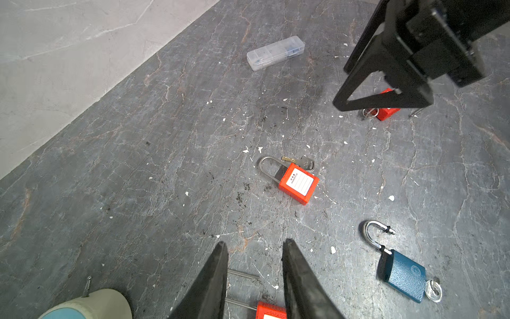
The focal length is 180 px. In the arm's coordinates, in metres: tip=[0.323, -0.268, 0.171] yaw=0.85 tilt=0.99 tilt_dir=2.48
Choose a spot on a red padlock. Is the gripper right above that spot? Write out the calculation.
Red padlock: at (299, 183)
Where the gripper would land: (263, 259)
Error right in the image ≈ 0.053 m
Error up in the image ≈ 0.087 m
Image right, in the arm's axes = (cos(yaw), sin(yaw)) = (cos(0.85), sin(0.85)) = (0.660, 0.751)
Image up, in the arm's axes = (-sin(yaw), cos(yaw)) = (-0.751, 0.660)
Move = error right * image right + error up * image up = 0.053 * (0.660, 0.751) + 0.087 * (-0.751, 0.660) = (-0.030, 0.097) m
New position = tip + move = (0.323, -0.268) + (-0.030, 0.097) = (0.293, -0.171) m
Length of the move = sqrt((-0.030)^2 + 0.097^2) = 0.102 m
Lined up (within 0.02 m)? 0.102 >= 0.02, so no
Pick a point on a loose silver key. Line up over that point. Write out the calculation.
Loose silver key: at (301, 162)
Where the gripper would land: (263, 259)
Error right in the image ≈ 0.063 m
Error up in the image ≈ 0.126 m
Image right, in the arm's axes = (cos(yaw), sin(yaw)) = (cos(0.85), sin(0.85)) = (0.660, 0.751)
Image up, in the arm's axes = (-sin(yaw), cos(yaw)) = (-0.751, 0.660)
Move = error right * image right + error up * image up = 0.063 * (0.660, 0.751) + 0.126 * (-0.751, 0.660) = (-0.053, 0.130) m
New position = tip + move = (0.323, -0.268) + (-0.053, 0.130) = (0.270, -0.138) m
Length of the move = sqrt((-0.053)^2 + 0.130^2) = 0.140 m
Already lined up (within 0.02 m)? 0.140 >= 0.02, so no
